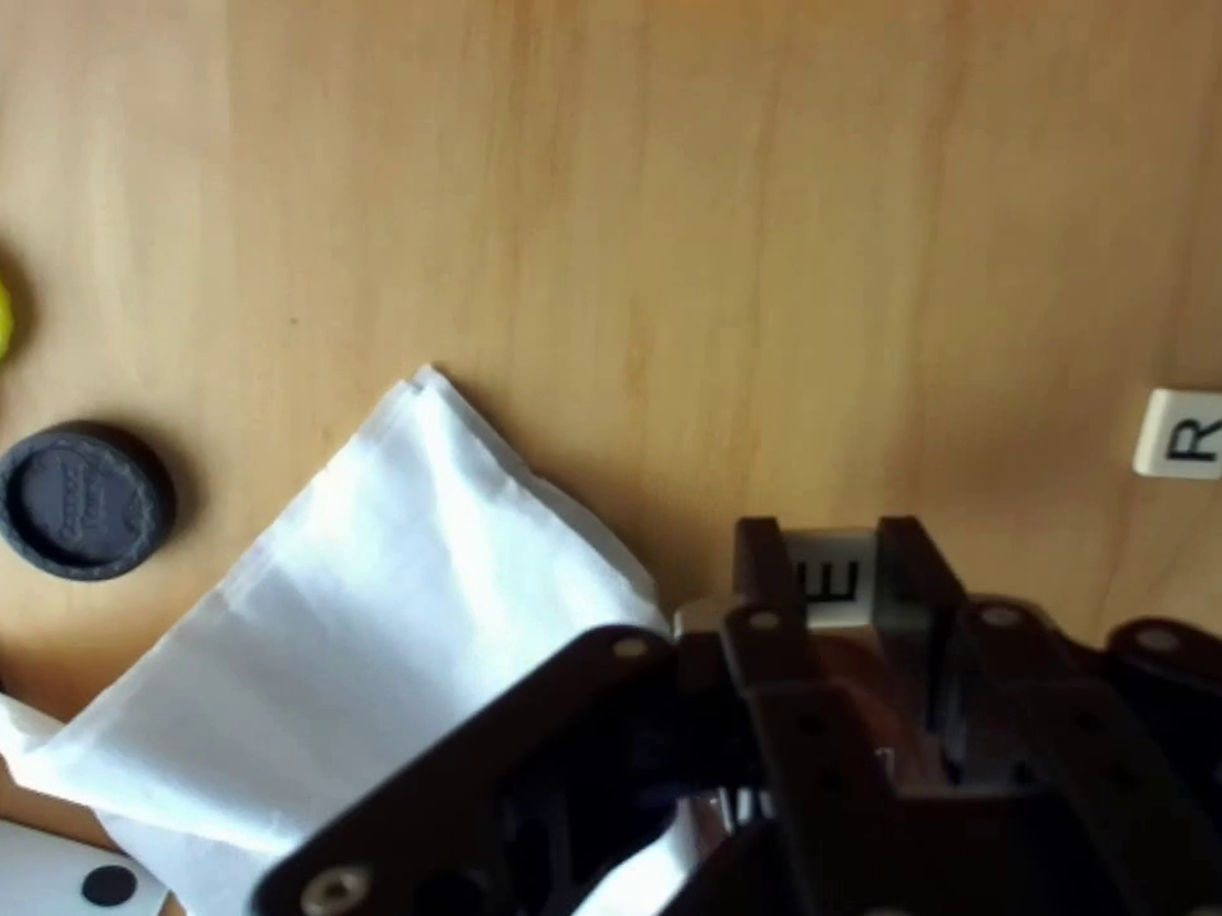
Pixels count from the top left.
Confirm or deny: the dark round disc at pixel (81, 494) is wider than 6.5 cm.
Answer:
no
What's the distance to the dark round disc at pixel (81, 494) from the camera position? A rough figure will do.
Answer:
18 cm
